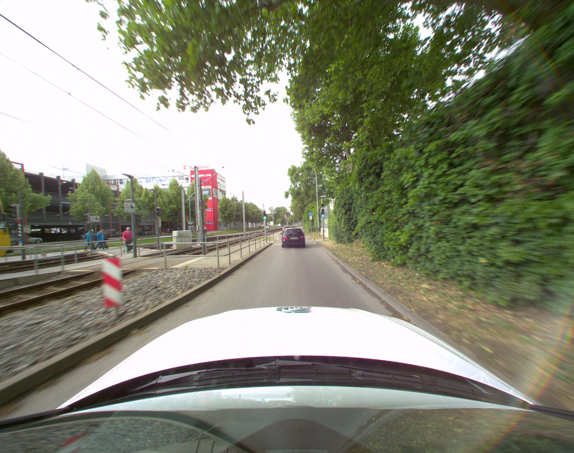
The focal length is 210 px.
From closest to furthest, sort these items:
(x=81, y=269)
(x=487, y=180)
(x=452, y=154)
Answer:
(x=487, y=180) → (x=452, y=154) → (x=81, y=269)

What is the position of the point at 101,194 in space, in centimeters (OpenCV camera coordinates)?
(-2958, -469, 3354)

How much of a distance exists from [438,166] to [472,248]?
57.9 inches

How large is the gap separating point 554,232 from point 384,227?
3.79 metres

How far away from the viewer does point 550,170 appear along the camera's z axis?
2.48 meters

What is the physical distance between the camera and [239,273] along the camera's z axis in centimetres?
720

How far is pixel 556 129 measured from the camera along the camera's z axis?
2.47m

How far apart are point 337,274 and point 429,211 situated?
12.0ft

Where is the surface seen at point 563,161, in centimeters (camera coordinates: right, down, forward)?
(283, -66, 223)

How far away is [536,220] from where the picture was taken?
2574mm

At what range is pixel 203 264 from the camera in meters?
8.27

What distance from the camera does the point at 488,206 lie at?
3.13 meters

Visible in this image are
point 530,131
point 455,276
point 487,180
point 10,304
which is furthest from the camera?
point 10,304

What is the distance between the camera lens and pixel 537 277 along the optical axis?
8.99 ft

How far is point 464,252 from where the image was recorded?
3.42 meters

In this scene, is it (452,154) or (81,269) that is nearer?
(452,154)

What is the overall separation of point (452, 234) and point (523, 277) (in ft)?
3.53

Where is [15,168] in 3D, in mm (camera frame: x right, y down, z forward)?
(-31084, -6268, 24227)

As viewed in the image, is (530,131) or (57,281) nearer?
(530,131)

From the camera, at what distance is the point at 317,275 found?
6808 mm

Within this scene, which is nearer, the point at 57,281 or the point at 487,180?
the point at 487,180

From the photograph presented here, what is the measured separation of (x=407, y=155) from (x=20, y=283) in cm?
1102

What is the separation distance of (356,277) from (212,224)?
7792cm
